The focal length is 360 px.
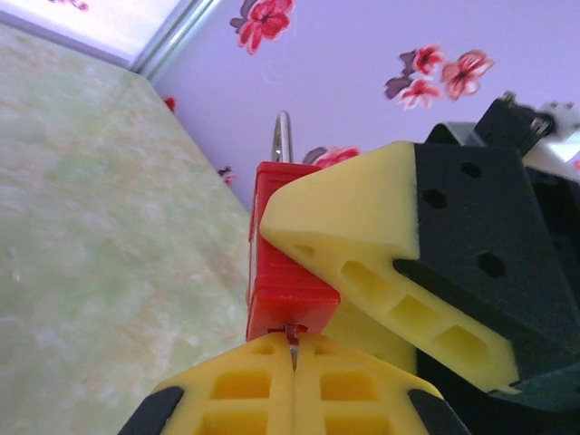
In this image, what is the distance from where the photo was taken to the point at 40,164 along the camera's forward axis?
312 mm

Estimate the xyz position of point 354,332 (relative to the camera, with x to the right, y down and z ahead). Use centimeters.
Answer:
(1.8, 3.1, 9.7)

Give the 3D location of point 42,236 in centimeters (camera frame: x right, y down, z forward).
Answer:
(-18.9, 1.4, 26.9)

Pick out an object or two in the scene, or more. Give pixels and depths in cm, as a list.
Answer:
- key [291, 333]: 8.6 cm

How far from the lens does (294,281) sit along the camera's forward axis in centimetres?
8.2

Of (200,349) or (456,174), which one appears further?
(200,349)

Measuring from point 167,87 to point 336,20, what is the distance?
32.5cm

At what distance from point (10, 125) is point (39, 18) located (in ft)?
0.803

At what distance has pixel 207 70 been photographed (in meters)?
0.626

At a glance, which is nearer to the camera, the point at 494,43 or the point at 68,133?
the point at 68,133

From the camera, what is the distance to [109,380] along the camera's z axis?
23.8cm

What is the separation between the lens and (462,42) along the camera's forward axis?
1.643 ft

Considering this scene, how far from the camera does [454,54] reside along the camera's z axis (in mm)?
506

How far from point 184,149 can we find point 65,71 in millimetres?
178

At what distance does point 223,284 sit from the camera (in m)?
0.407

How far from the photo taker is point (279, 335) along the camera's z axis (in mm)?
86

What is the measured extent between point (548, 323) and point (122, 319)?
0.930 ft

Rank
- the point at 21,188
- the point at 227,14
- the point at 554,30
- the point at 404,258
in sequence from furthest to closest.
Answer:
the point at 227,14 > the point at 554,30 > the point at 21,188 > the point at 404,258
